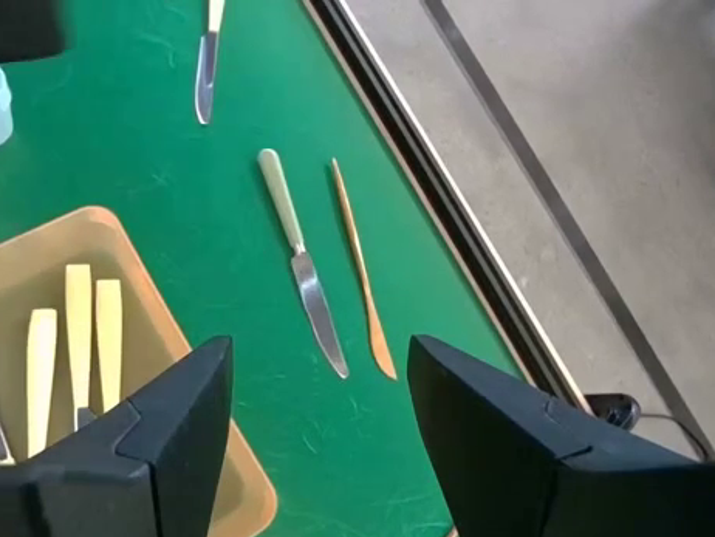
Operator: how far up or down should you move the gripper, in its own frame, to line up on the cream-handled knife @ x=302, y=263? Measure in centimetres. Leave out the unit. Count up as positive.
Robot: -9.2
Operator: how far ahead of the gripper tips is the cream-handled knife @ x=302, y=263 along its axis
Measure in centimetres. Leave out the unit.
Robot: 33.5
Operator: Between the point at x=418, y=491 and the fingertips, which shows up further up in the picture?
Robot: the fingertips
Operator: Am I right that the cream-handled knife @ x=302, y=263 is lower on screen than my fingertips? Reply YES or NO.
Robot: NO
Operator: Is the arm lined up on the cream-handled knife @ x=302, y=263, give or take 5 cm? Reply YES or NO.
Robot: NO
